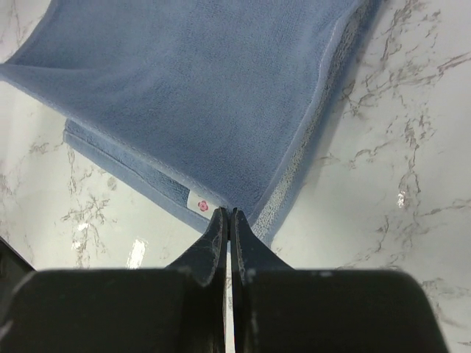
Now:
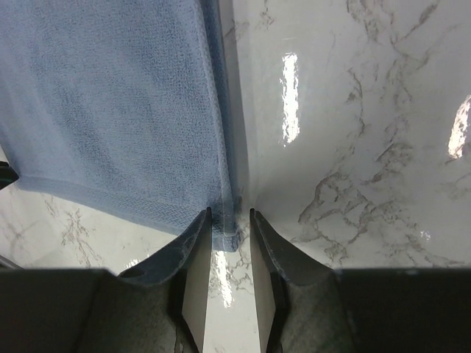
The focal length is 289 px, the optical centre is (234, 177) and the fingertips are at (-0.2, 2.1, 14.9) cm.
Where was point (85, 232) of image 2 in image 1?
[101, 219]
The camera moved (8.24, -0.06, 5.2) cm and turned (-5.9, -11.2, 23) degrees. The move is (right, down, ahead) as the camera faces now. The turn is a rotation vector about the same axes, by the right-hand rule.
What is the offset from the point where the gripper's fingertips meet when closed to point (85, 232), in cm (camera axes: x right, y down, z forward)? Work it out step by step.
Same point in image 1: (101, 219)
Lens distortion: small
With the camera's turn undone = (101, 219) rotated by (5.9, 11.2, -23) degrees = (183, 222)
Shift in x = 183 - 85 = 98 px
Pixels from centre = 183 - 234 = -51 px
Depth = (focal length × move right - pixels from centre × move ahead) / shift = (289 × 8.24 - (-51) × 5.2) / 98 = (2381.36 - (-265.2)) / 98 = 2646.56 / 98 = 27.0 cm
Right of the camera ≈ -14.1 cm
Down from the camera ≈ 5.2 cm
Offset = (right, down, depth) - fingertips = (-14.1, 5.2, 27.0) - (-0.2, 2.1, 14.9) = (-13.9, 3.1, 12.1) cm
Between the fingers? no
